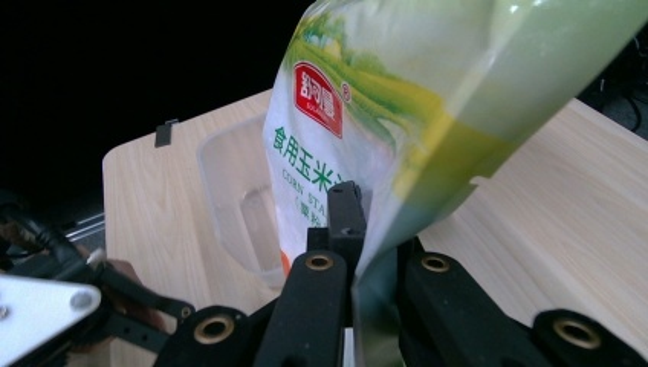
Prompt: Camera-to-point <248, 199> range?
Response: About 38.7cm.

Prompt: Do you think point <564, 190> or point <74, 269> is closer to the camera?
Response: Point <74, 269>.

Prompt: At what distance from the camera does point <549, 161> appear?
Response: About 37.6cm.

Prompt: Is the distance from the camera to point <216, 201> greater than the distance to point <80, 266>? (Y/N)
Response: Y.

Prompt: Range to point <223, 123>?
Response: About 47.9cm.

